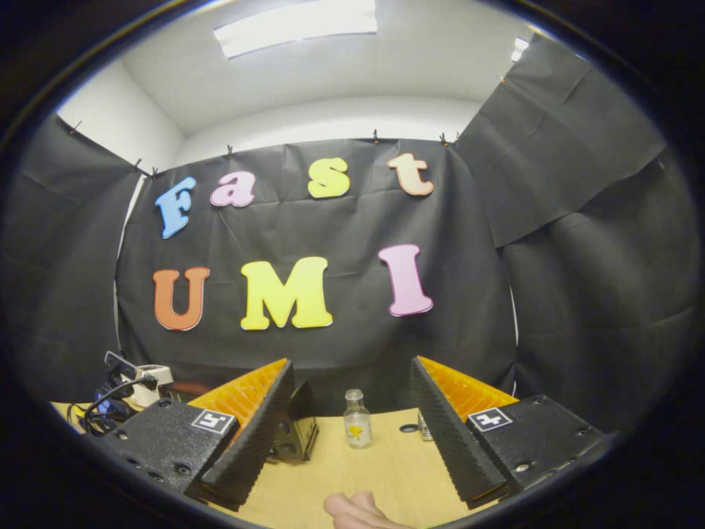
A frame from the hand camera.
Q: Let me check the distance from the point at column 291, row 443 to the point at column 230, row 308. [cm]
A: Roughly 64.5 cm.
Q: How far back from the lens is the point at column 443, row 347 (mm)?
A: That's 772 mm.
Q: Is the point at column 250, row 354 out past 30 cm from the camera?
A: yes
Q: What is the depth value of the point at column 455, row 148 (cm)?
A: Its depth is about 113.7 cm.
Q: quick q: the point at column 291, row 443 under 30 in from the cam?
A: yes
